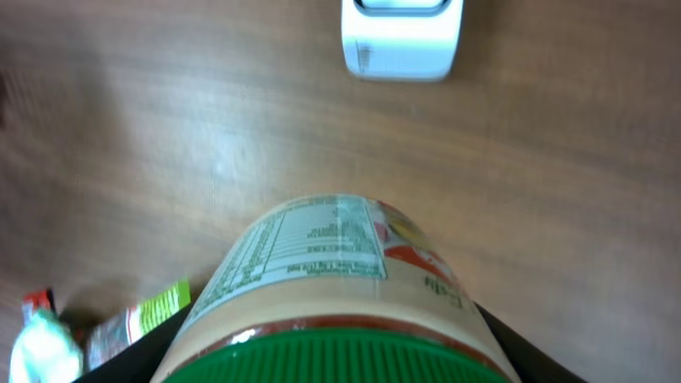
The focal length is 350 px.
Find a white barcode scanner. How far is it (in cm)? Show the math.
Location: (400, 32)
Opposite edges: (343, 40), (457, 40)
Size in the image = 457 - 343 = 114 px
True size ≈ 8.6 cm
Depth = focal length * true size / size in the image = 350 * 8.6 / 114 = 26.4 cm
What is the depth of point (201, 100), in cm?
35.1
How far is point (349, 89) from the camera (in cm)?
32.7
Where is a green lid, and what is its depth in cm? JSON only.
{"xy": [317, 355], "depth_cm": 4.9}
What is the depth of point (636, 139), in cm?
28.4
